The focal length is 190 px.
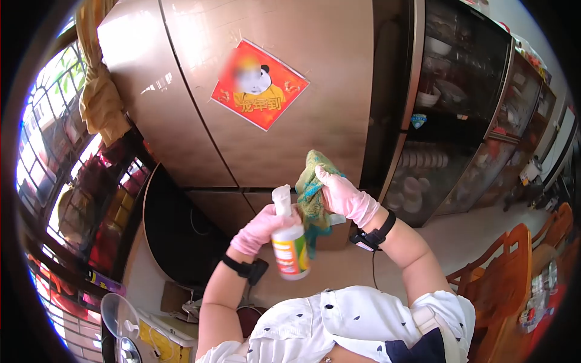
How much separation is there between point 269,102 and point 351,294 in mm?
485

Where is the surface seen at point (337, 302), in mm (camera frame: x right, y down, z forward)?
(60, 199, 265)

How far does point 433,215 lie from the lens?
1310mm

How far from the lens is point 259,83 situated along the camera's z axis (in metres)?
0.420

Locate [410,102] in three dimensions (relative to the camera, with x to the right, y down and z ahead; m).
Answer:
(0.402, -0.304, 0.558)

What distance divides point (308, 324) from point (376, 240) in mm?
224

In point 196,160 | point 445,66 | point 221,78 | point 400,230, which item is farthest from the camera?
point 445,66

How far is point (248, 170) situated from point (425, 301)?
690mm

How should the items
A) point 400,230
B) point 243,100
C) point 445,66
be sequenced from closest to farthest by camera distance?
point 400,230, point 243,100, point 445,66

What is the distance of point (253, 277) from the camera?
40.7 cm

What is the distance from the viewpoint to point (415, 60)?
42.7cm

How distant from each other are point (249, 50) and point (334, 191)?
1.252 ft

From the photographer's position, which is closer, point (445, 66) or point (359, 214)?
point (359, 214)

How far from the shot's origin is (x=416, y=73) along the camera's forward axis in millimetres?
461

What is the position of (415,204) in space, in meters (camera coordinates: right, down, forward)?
(0.884, 0.157, 1.255)

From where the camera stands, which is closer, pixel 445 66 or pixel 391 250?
pixel 391 250

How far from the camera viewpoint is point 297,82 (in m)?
0.415

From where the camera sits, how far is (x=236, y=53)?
0.349 m

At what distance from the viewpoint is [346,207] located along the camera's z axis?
35.9cm

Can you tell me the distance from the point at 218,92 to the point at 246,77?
102mm

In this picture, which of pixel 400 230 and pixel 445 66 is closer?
pixel 400 230

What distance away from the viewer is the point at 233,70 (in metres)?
0.388

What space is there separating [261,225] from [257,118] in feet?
1.030
